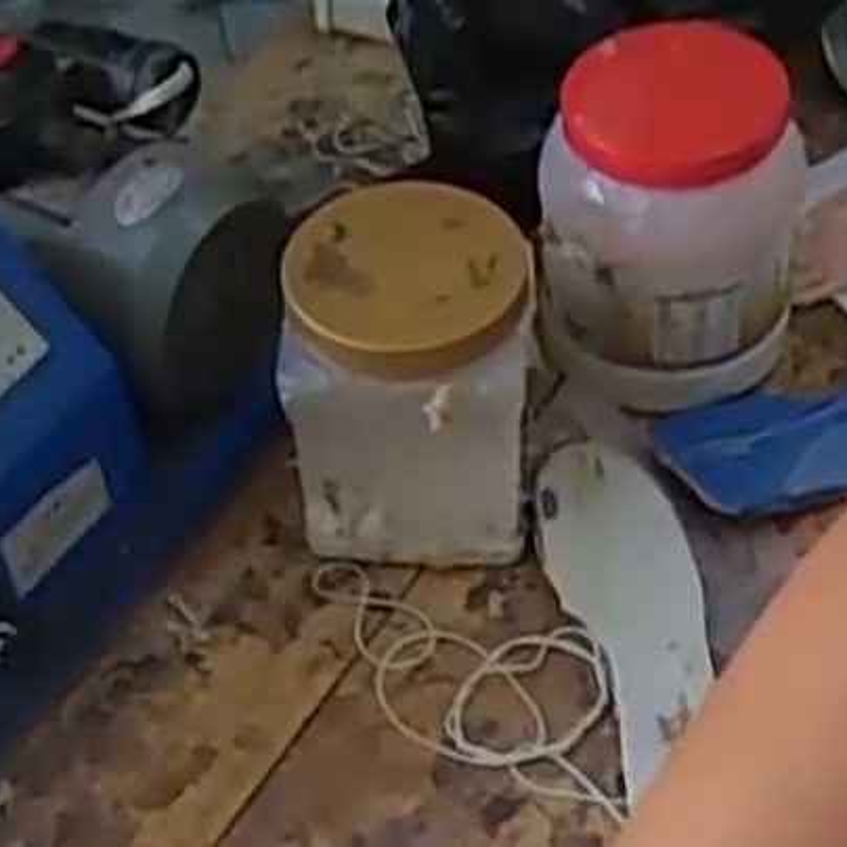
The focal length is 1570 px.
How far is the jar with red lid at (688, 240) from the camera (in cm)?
87.3
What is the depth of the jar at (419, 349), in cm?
81.4
